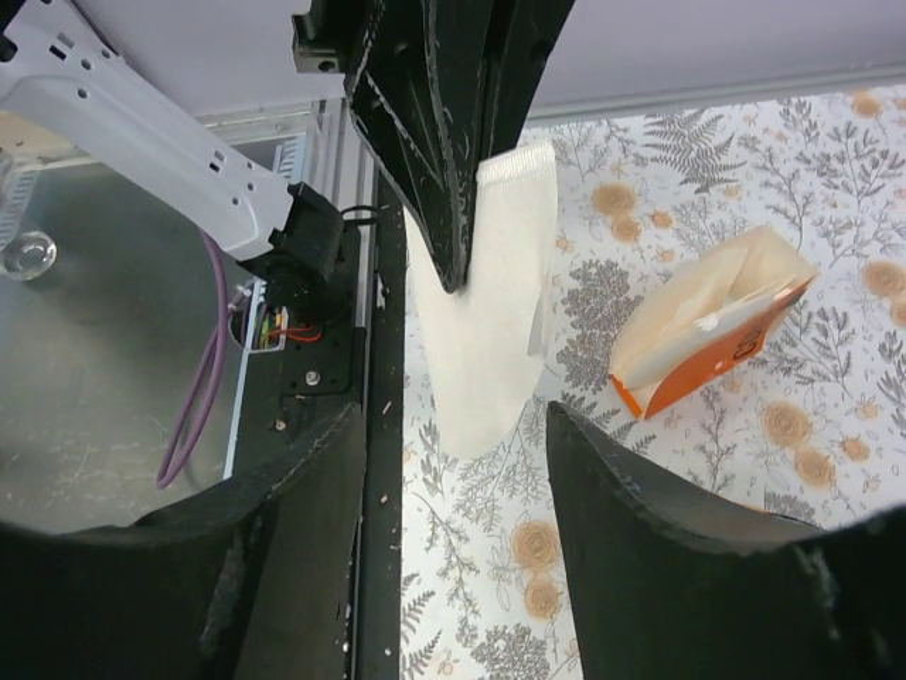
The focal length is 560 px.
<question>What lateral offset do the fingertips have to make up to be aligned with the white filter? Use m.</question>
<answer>right: 0.010 m</answer>
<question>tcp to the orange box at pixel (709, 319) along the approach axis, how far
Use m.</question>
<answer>roughly 0.180 m</answer>
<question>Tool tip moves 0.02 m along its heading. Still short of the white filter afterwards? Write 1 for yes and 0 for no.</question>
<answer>1</answer>
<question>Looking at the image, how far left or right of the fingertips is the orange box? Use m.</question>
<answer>right: 0.178 m</answer>
